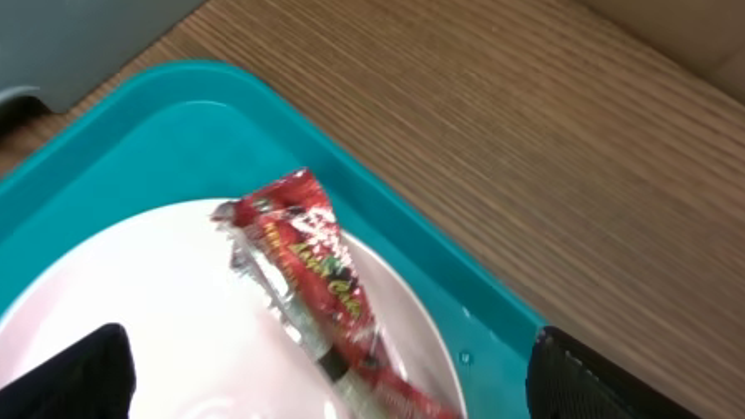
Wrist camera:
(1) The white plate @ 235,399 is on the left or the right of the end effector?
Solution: Left.
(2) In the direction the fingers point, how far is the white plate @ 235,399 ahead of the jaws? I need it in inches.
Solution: 3.2 inches.
